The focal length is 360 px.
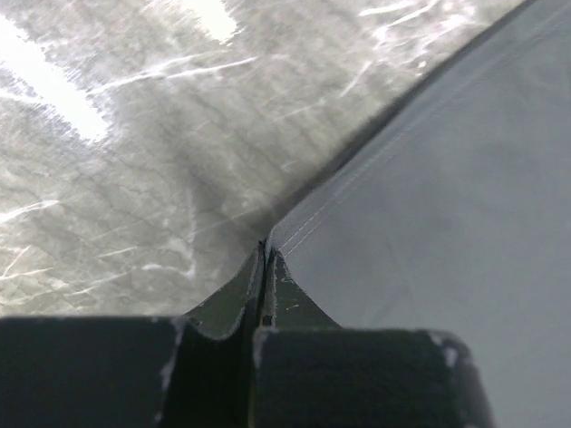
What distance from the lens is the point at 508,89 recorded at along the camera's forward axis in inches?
7.27

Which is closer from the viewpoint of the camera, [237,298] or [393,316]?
[237,298]

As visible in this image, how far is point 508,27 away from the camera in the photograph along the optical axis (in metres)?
0.17

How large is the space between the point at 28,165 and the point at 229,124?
79 millimetres

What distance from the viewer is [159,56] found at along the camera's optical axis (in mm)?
132

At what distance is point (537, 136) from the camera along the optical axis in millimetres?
203

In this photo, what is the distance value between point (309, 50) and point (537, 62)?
12.6cm

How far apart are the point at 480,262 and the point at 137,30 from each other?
232 millimetres

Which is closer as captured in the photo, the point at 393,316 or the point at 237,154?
the point at 237,154

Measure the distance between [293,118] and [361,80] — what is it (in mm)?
36

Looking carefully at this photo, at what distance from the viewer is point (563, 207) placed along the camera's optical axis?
233mm

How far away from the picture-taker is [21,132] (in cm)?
12.9

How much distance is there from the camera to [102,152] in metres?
0.14

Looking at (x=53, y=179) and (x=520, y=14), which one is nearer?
(x=53, y=179)

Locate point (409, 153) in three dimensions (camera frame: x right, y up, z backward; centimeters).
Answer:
(6.4, 3.1, -18.3)

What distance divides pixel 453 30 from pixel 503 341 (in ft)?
0.76

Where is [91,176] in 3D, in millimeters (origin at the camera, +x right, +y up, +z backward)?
(-78, 15, -142)

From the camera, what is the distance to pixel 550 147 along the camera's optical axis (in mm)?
209

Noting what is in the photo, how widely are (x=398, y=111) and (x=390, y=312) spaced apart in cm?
12.4

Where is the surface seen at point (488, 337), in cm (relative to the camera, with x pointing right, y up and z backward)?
(15.3, -9.4, -26.6)

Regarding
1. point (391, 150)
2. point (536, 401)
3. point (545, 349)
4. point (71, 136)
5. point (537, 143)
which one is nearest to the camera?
point (71, 136)

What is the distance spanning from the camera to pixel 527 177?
213mm

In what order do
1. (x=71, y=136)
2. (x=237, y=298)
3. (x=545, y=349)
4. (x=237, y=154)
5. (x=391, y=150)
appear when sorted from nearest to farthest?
(x=237, y=298) → (x=71, y=136) → (x=237, y=154) → (x=391, y=150) → (x=545, y=349)
